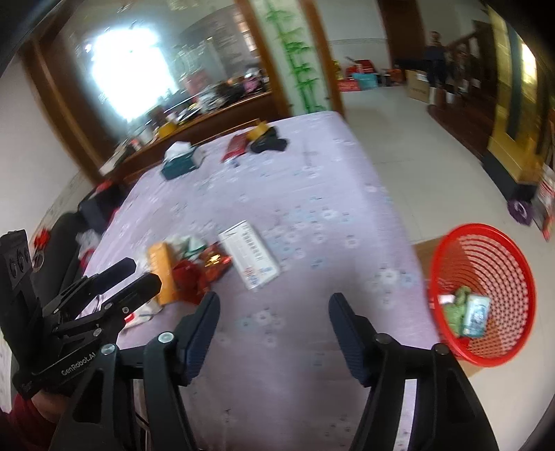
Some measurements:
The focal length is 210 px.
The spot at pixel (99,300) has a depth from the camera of 40.9 centimeters.
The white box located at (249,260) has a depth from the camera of 31.6 centimeters.
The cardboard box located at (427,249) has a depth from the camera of 37.9 centimeters.
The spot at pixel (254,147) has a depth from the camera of 57.1 centimeters.
